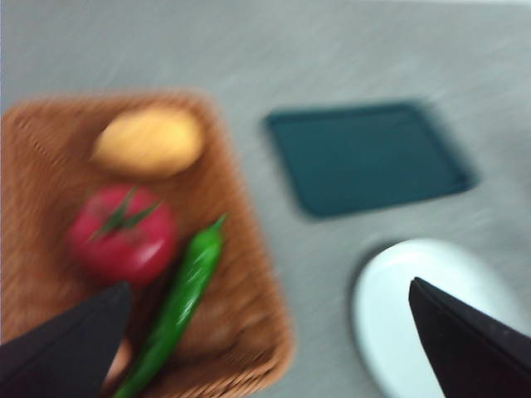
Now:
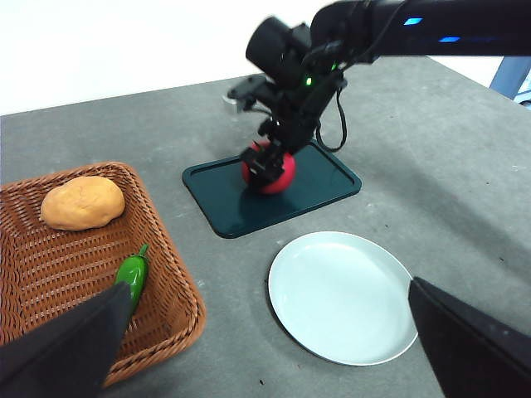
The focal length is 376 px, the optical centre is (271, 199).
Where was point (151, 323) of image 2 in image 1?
[215, 318]
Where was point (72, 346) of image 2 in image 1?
on the gripper
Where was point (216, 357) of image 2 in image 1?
[285, 377]
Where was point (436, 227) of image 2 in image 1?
out of view
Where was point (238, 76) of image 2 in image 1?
out of view
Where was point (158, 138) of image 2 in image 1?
[242, 58]
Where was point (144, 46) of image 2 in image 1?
out of view
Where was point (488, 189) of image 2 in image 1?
out of view
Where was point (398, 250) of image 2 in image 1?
[511, 280]
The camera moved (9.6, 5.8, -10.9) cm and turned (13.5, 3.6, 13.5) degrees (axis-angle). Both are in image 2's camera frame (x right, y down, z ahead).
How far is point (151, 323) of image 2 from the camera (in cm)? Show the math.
In image 1: (215, 318)
Lens distortion: small
Without the rotation = (215, 318) rotated by (-13.5, -3.6, -13.5) degrees = (227, 441)
Disparity in y = 441 - 323 = 118 px
Pixels from centre = 441 - 199 = 242 px
Depth = (focal length × move down - pixels from centre × move ahead) / disparity = (376 × 5.8 - 242 × (-10.9)) / 118 = (2180.8 - (-2637.8)) / 118 = 4818.6 / 118 = 40.8 cm
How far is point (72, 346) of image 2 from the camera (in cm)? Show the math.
In image 1: it moves with the camera, so can't triangulate
Estimated depth ≈ 9.2 cm
